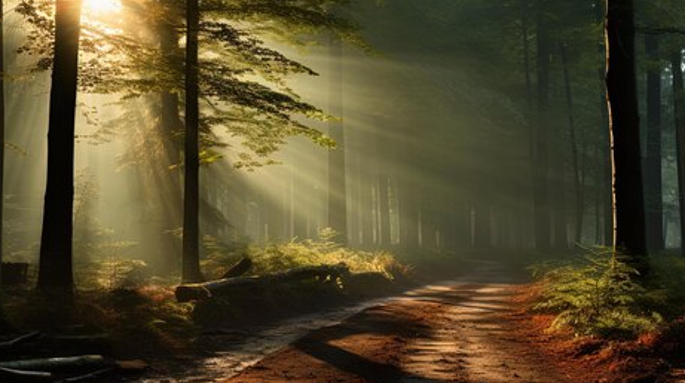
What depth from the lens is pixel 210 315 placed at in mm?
13282

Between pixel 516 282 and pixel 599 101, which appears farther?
pixel 599 101

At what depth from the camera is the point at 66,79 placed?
39.2 ft

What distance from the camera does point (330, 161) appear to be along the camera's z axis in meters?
31.6

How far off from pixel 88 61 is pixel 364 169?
36.7 meters

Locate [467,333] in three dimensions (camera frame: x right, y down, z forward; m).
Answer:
(2.46, 2.82, 12.63)

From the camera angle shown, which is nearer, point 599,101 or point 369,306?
point 369,306

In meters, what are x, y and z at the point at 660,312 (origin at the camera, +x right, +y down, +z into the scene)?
(5.53, 2.12, 11.35)

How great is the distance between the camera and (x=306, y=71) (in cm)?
1704

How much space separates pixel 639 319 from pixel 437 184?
3967 cm

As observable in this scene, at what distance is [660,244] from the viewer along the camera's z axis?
33.2 meters

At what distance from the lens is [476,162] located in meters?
50.9

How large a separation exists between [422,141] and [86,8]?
32.9m

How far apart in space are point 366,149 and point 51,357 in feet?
131

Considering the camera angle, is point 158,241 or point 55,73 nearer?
point 55,73

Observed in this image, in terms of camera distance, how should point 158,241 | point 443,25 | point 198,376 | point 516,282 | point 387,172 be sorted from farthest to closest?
point 387,172 → point 443,25 → point 516,282 → point 158,241 → point 198,376

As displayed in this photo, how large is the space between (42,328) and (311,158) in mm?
43374

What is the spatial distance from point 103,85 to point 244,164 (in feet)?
15.4

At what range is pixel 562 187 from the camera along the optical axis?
54.4 metres

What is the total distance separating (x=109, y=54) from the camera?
14.7 meters

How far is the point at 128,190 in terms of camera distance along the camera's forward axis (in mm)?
28116

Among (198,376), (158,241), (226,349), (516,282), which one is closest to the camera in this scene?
(198,376)

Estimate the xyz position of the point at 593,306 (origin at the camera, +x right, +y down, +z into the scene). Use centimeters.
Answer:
(468, 216, 1207)
